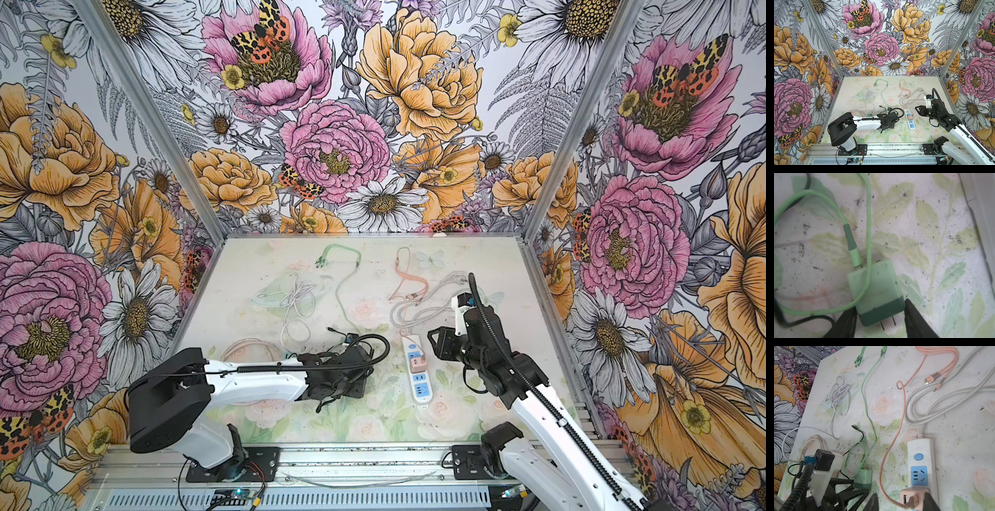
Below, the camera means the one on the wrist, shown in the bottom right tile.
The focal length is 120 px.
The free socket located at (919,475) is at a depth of 22.9 cm.
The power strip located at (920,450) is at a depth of 24.0 cm.
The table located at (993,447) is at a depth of 18.9 cm.
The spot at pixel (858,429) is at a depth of 40.5 cm.
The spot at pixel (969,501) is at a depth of 19.1 cm.
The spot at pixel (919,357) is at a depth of 34.4 cm.
